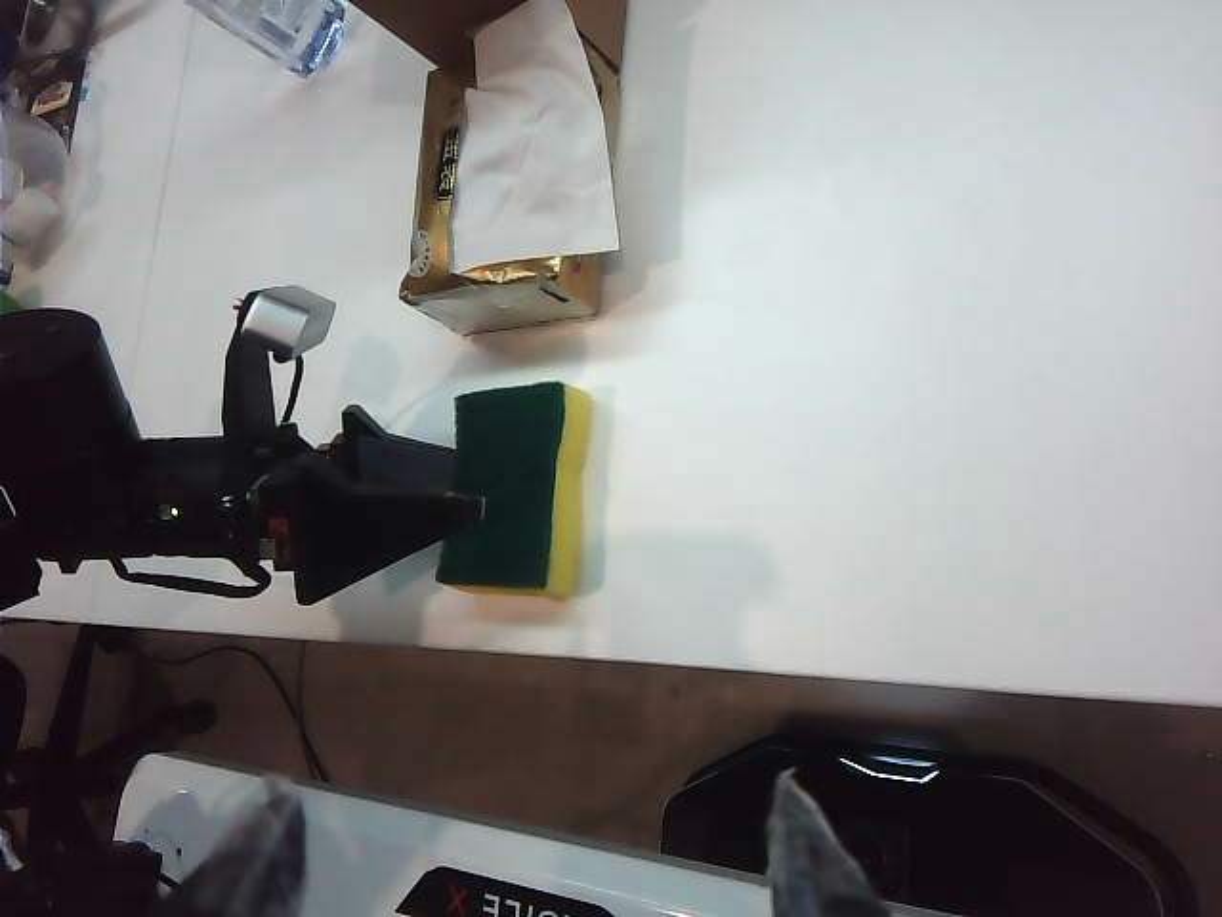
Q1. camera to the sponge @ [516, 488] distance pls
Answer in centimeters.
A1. 42.8

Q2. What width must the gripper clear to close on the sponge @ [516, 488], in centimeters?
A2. 6.8

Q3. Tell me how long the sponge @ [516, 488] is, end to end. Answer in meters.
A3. 0.103

